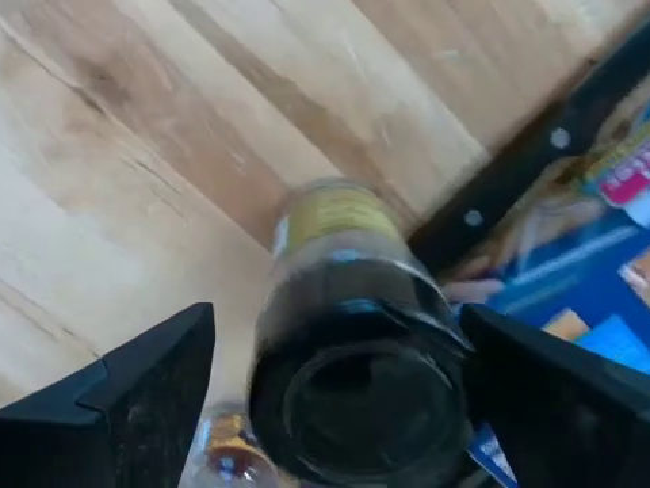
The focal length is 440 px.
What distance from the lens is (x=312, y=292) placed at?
92 mm

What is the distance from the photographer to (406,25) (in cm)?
15.3

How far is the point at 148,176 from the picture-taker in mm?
166

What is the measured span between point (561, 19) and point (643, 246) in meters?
0.08

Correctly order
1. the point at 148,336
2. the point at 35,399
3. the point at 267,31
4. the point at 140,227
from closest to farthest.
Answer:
the point at 35,399, the point at 148,336, the point at 267,31, the point at 140,227

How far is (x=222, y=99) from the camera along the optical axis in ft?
0.52

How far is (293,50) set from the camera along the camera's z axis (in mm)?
154

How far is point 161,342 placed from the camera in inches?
3.14

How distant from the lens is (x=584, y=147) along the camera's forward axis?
163mm

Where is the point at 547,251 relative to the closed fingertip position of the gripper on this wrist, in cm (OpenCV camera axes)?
(6.8, -1.7, 3.6)

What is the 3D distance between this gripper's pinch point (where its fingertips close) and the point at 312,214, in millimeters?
43

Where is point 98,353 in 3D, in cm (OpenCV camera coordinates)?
(-10.3, 5.0, 19.2)

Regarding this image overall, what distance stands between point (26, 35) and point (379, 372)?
6.47 inches

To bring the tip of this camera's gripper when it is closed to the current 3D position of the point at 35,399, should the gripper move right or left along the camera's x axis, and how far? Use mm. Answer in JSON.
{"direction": "left", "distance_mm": 45}

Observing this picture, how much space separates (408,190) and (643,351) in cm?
9.0

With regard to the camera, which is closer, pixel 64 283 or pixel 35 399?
pixel 35 399

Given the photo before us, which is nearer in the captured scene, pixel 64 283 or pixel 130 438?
pixel 130 438

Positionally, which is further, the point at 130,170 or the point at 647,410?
the point at 130,170

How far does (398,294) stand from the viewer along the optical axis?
0.289 feet

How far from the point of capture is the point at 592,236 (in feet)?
0.45

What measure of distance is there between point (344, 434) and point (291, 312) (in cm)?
2.6

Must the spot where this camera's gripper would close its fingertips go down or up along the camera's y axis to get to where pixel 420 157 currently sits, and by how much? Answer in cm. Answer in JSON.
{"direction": "up", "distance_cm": 5.2}

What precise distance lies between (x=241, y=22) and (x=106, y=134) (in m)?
0.07

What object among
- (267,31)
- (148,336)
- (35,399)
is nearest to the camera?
(35,399)

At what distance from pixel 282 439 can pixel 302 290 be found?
3.0 cm

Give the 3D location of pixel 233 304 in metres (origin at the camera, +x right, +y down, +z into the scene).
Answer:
(-0.040, 0.026, 0.187)

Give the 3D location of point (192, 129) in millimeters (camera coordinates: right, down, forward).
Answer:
(-50, -43, 161)
